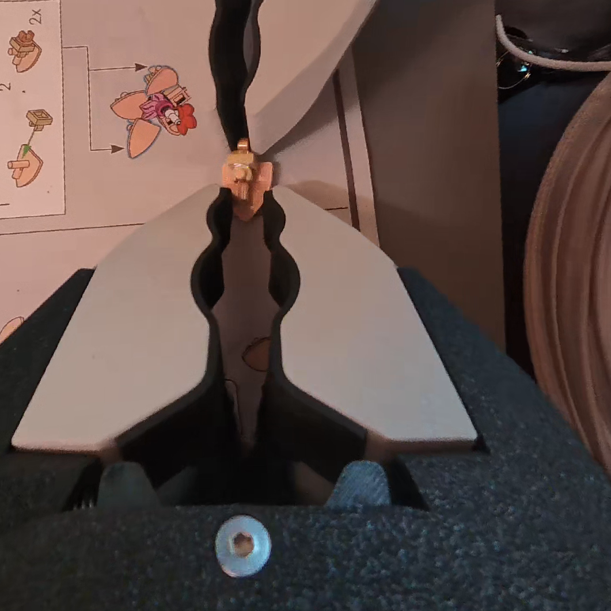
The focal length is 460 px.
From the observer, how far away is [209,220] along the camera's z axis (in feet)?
0.349

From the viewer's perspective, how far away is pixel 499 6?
27.7 centimetres

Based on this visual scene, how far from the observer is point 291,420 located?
76mm

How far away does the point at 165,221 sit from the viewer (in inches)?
4.12

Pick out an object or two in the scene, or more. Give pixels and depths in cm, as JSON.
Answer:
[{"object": "gold clip", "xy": [247, 177], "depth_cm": 13.5}]

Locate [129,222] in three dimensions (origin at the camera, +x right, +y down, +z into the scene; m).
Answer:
(-0.055, -0.026, 0.134)

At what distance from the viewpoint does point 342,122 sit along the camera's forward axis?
14.9cm

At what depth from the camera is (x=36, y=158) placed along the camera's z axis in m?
0.129

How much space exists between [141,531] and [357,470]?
2.7 cm

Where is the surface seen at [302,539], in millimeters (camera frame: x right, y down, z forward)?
(-1, 24, 56)

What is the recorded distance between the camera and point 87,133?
13.2 cm

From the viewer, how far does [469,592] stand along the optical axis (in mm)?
54
